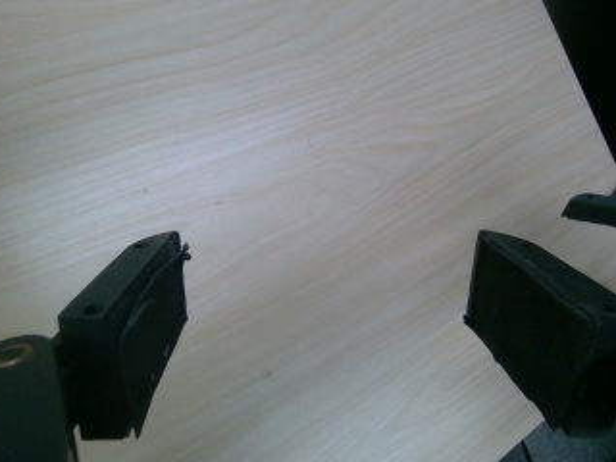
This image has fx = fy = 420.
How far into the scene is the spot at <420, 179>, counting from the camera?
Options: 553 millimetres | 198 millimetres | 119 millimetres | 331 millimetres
331 millimetres

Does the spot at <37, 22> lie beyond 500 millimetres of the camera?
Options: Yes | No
No

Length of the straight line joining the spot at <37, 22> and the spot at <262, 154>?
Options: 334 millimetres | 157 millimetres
157 millimetres

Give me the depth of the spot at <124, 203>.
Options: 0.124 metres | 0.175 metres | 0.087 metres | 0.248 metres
0.248 metres

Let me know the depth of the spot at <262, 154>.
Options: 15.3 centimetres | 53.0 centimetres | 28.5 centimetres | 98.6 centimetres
28.5 centimetres

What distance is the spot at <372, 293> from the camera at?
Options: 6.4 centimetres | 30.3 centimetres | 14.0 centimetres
30.3 centimetres

